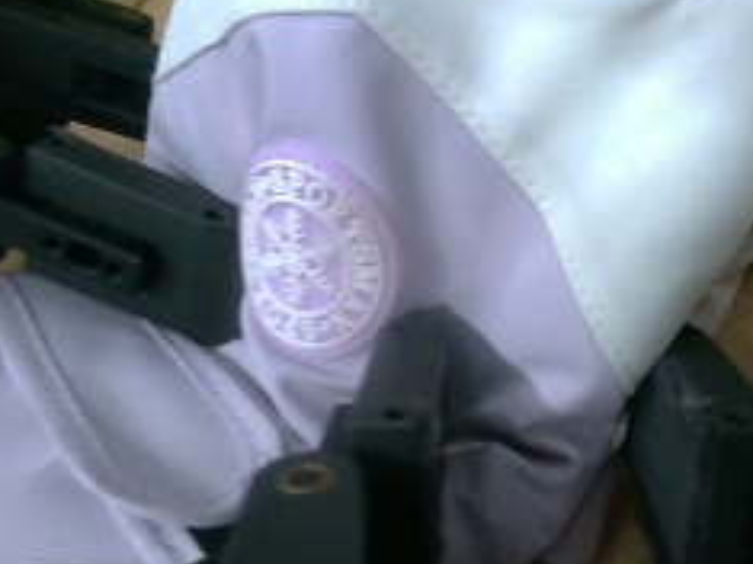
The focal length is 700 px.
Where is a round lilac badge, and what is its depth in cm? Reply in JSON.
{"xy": [318, 261], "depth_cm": 9.0}
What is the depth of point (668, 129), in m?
0.077
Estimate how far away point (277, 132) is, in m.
0.088
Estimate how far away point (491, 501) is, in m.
0.089
